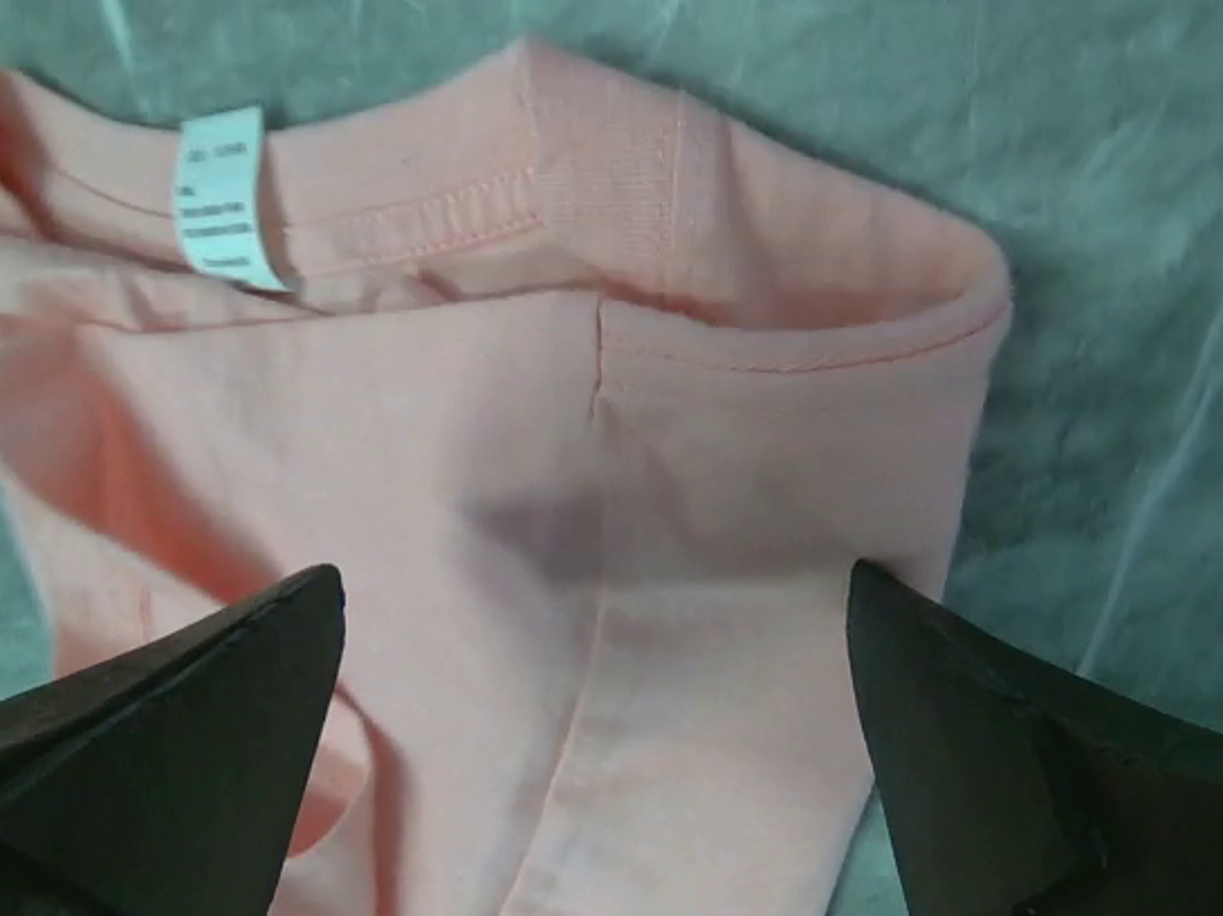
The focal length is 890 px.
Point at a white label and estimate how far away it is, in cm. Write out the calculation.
Pixel: (227, 196)
Opposite edges: (210, 115), (236, 281)
Size in pixels = √((236 - 210)² + (281 - 115)²) = 168 px
Physical size ≈ 3.4 cm
Distance = focal length · physical size / size in pixels = 890 · 3.4 / 168 = 18.0 cm
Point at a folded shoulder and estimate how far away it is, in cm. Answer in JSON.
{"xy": [741, 456], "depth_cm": 14.1}
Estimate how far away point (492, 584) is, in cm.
17.3
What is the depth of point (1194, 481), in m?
0.125
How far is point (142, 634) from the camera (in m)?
0.230
